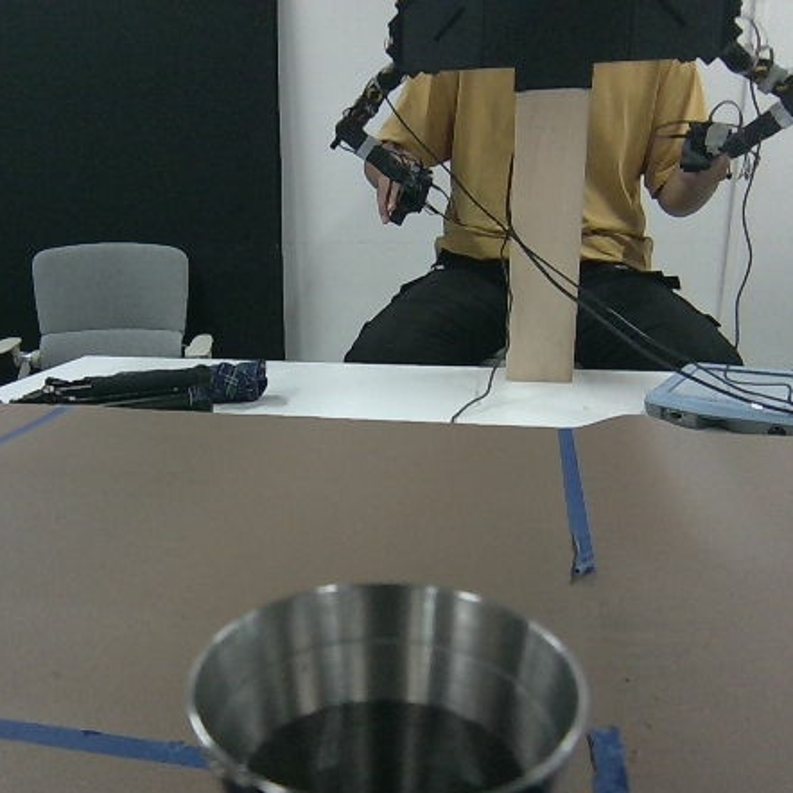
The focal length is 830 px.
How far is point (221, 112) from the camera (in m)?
2.317
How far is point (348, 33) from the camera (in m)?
2.323
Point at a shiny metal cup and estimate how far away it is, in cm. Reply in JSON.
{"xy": [386, 722], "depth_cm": 12.2}
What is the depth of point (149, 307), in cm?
238.9
